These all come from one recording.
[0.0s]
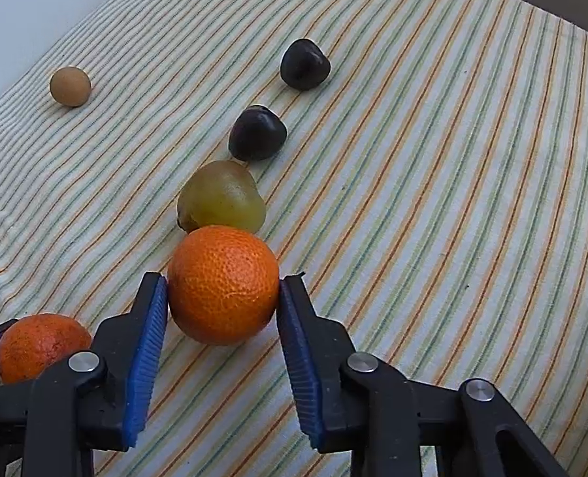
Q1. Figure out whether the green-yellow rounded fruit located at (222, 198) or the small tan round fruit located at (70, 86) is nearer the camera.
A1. The green-yellow rounded fruit.

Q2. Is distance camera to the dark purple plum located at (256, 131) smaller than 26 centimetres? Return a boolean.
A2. True

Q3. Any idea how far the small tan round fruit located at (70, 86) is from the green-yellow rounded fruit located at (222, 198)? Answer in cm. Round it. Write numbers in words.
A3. Fourteen centimetres.

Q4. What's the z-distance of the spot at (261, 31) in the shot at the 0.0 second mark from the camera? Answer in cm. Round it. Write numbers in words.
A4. Twenty-one centimetres.

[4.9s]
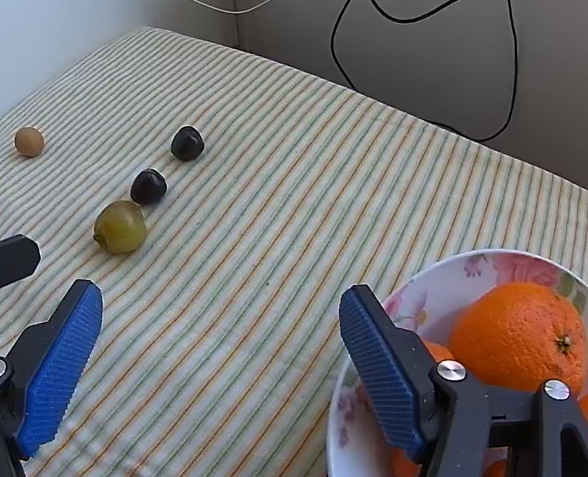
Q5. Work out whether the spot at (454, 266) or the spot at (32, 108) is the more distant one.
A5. The spot at (32, 108).

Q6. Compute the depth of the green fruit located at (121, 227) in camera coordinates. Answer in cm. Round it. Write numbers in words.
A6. Twenty-two centimetres.

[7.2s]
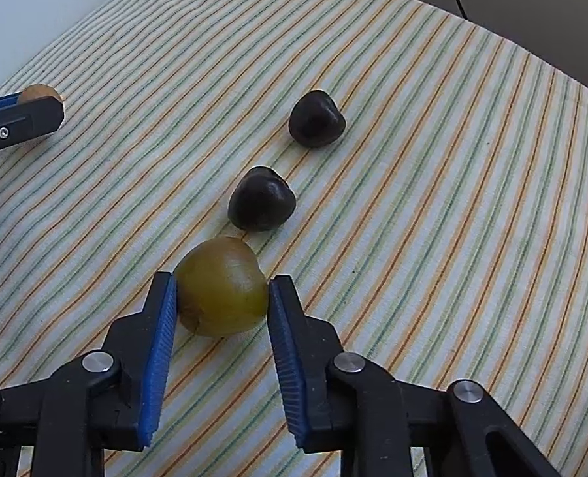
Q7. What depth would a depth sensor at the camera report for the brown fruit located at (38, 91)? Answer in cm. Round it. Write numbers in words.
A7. Sixteen centimetres.

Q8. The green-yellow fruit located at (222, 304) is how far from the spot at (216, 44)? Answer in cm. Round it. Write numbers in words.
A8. Sixteen centimetres.

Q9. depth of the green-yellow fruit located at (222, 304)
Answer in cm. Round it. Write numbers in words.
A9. Twelve centimetres.

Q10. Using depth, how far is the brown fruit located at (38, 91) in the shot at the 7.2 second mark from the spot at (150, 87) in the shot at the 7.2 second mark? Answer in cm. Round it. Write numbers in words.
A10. Six centimetres.

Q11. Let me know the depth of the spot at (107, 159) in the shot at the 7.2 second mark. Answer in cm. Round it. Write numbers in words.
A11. Seventeen centimetres.

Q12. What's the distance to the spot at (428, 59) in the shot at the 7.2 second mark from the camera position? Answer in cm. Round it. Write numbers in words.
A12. Nineteen centimetres.

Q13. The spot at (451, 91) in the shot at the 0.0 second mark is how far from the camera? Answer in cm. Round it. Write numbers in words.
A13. Seventeen centimetres.

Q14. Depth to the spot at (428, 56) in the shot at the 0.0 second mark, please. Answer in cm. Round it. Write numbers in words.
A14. Eighteen centimetres.

